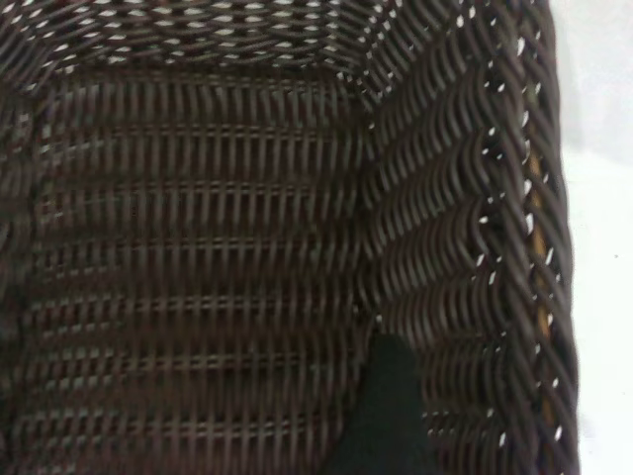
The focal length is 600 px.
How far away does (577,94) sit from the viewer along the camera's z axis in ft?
1.183

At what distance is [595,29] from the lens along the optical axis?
0.374 m

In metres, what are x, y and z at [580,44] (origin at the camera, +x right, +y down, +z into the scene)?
(0.155, -0.122, 0.369)

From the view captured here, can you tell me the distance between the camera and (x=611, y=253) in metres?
0.336

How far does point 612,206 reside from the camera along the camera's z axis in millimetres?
345

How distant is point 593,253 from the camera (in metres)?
0.333

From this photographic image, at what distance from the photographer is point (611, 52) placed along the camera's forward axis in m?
0.371

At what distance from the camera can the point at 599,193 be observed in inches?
13.61

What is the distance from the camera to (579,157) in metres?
0.350

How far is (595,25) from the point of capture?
374 millimetres

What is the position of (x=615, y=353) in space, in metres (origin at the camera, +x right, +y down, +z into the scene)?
(0.156, 0.058, 0.326)

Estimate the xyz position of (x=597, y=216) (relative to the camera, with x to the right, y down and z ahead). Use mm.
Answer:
(153, -16, 341)
